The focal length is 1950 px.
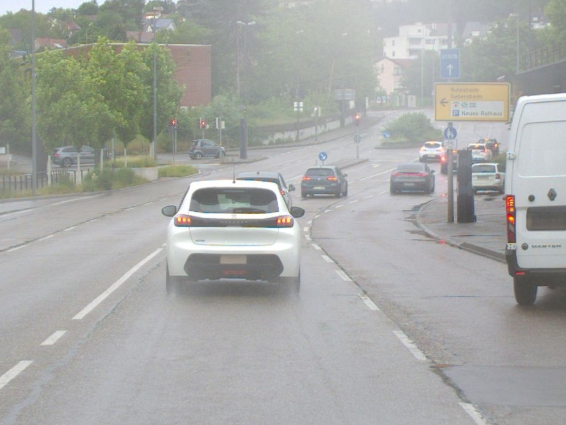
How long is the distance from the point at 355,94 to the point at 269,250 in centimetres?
3623

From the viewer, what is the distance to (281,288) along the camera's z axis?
23.3 meters

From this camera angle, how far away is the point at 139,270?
93.6ft

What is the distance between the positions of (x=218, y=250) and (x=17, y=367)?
846cm

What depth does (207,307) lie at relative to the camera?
69.5 feet

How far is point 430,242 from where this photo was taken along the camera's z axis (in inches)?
2334

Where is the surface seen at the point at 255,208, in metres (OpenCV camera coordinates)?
(-0.33, -0.05, 23.48)

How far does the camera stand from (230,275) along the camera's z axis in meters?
24.1

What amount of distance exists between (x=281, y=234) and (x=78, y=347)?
23.2ft

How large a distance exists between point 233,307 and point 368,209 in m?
38.0

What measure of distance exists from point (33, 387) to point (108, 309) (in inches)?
302

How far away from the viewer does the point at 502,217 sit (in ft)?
73.2

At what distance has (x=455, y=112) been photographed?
194 ft

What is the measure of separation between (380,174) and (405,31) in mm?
4381

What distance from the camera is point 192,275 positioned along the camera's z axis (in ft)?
76.8

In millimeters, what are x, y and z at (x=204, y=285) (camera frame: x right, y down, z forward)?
(-955, 877, 23581)

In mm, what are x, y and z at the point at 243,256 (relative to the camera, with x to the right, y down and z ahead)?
(-468, 524, 23376)

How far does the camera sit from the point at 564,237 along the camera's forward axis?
73.2 feet
